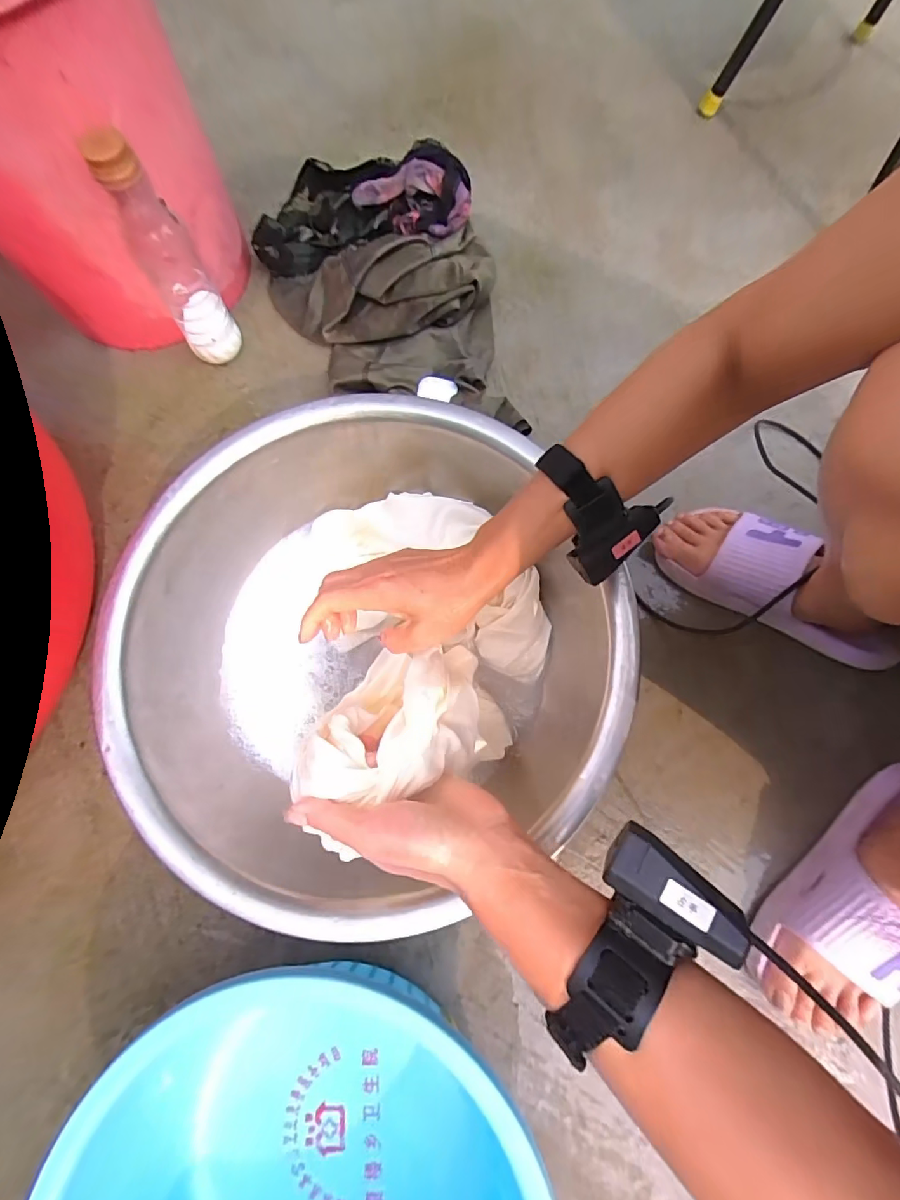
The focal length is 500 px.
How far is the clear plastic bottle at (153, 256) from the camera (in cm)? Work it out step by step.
Edges: (96, 128), (226, 364)
Physical size ≈ 29.8 cm
Apparent size = √((226 − 96)² + (364 − 128)²) = 269 px
Distance = focal length × physical size ÷ apparent size = 500 × 29.8 ÷ 269 = 55.4 cm
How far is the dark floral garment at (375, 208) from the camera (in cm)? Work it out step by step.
Edges: (252, 233), (469, 174)
Physical size ≈ 30.5 cm
Apparent size = √((469 − 252)² + (233 − 174)²) = 225 px
Distance = focal length × physical size ÷ apparent size = 500 × 30.5 ÷ 225 = 67.8 cm
